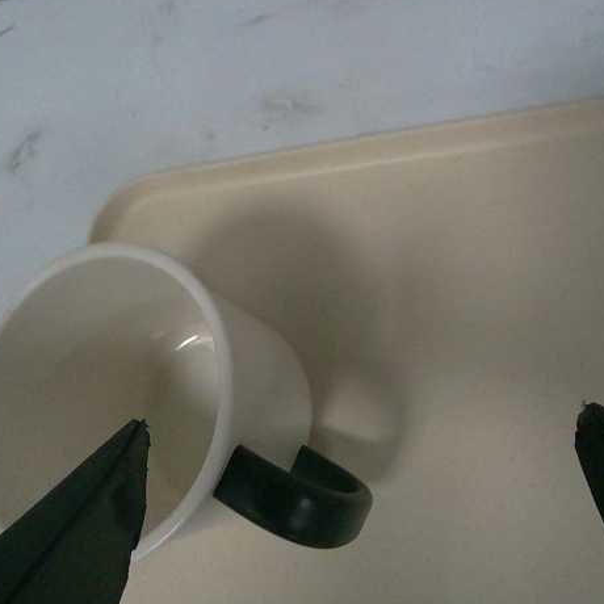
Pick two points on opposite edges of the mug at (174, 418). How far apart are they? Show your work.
Actual size ≈ 7.0 cm
Edges: (153, 549), (198, 280)
Apparent size = √((198 − 153)² + (549 − 280)²) = 273 px
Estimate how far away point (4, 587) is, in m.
0.06
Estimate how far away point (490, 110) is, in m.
0.22
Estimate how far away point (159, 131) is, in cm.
27.9
